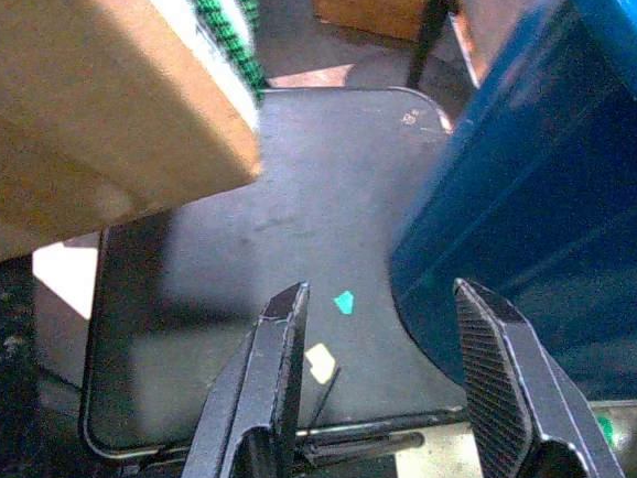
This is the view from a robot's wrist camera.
Input: What's the range from the camera to the surface at (553,9)?
Output: The depth is 199 millimeters.
Input: What's the range from the camera to the surface at (357,437)?
Output: The depth is 335 millimeters.
Input: What's the range from the camera to the surface at (77,66)?
Output: The depth is 104 millimeters.
